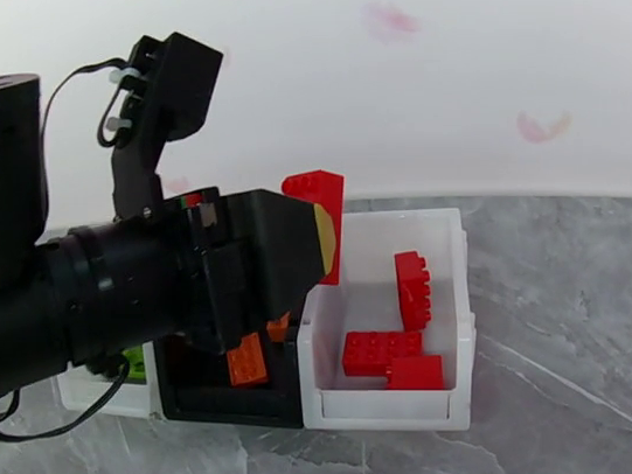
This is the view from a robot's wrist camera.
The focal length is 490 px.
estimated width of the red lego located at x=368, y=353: 4cm
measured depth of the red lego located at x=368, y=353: 39cm
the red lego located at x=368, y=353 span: 6cm
